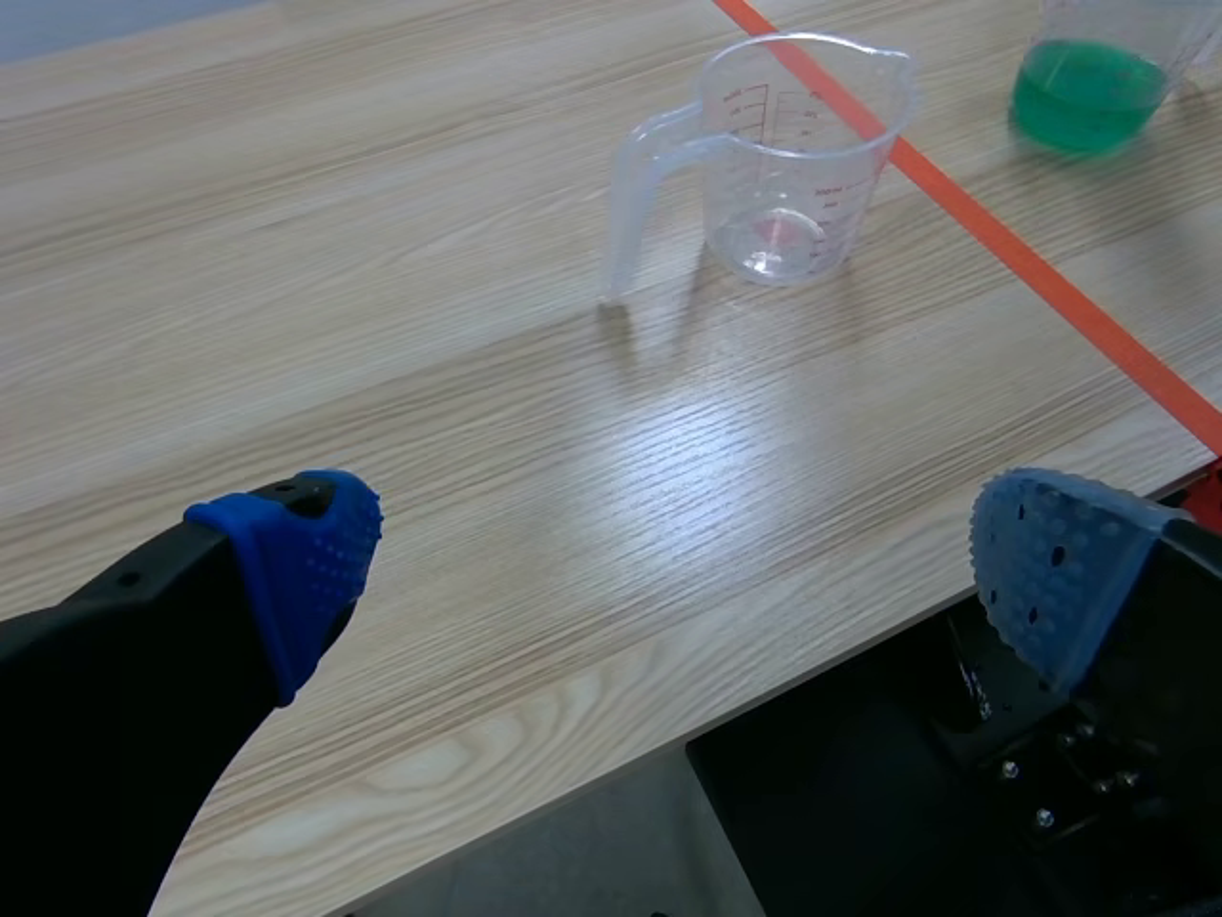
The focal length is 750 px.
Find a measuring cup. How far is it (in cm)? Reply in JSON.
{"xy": [791, 172], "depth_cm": 30.6}
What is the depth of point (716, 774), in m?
0.47
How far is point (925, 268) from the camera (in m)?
0.38
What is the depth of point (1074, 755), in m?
0.44
